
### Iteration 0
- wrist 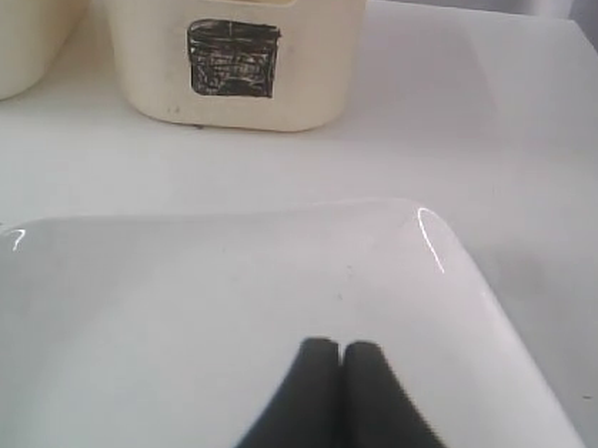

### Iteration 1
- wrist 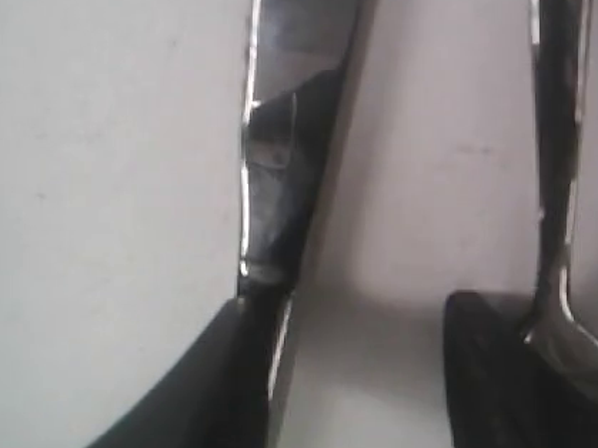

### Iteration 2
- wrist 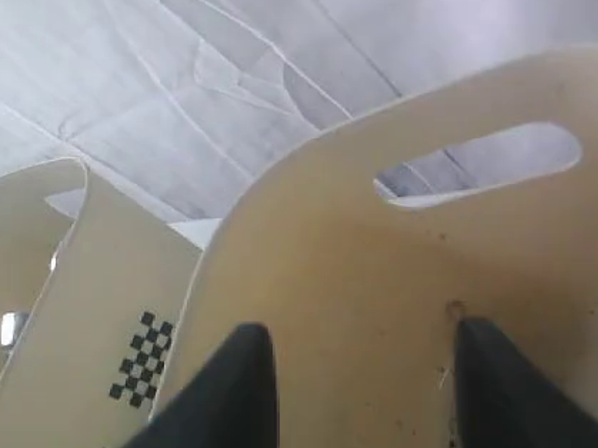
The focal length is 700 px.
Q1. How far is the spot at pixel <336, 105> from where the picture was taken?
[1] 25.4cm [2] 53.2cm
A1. [2]

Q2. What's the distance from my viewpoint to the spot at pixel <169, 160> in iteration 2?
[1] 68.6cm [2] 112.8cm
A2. [1]

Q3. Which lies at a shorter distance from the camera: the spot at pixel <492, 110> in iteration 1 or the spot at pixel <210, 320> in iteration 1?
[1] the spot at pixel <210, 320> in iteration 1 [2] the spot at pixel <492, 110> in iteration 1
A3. [2]

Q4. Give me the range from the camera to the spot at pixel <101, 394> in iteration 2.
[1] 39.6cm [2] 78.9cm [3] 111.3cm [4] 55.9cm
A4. [1]

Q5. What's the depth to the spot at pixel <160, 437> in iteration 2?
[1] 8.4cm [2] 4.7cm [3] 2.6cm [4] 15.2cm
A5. [1]

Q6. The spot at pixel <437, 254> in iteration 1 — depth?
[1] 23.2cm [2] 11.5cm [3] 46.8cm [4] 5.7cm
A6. [2]

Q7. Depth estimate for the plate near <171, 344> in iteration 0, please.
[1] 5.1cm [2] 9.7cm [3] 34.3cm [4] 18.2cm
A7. [3]

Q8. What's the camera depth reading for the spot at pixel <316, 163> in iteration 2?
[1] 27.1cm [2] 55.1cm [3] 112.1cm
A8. [1]

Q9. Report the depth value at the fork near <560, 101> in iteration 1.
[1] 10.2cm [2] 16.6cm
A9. [1]

